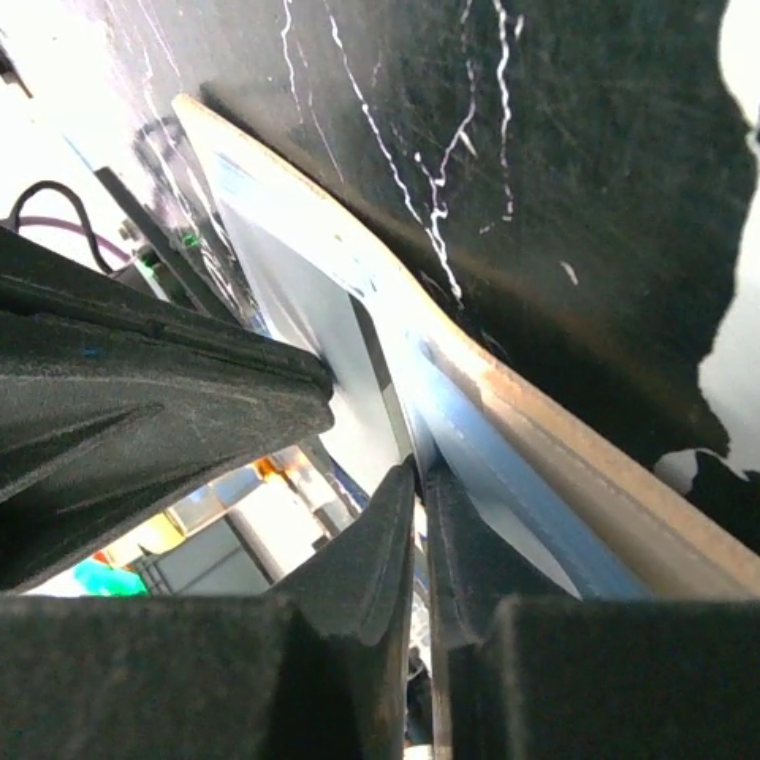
In the photo, the pale blue credit card near column 501, row 467 is found to the right of the gripper.
The range from the camera to the pale blue credit card near column 501, row 467 is 0.096m.
